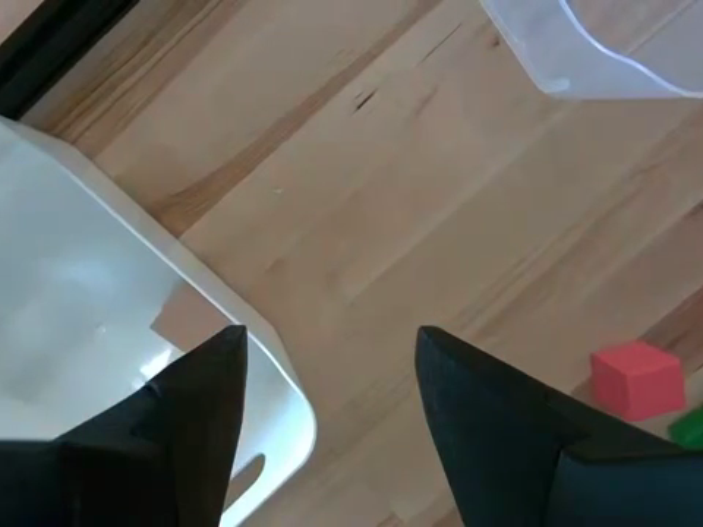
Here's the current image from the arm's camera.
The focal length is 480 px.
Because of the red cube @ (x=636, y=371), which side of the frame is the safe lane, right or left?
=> left
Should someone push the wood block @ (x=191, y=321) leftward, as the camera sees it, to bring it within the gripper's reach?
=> no
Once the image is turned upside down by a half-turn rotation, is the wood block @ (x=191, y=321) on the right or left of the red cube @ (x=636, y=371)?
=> right
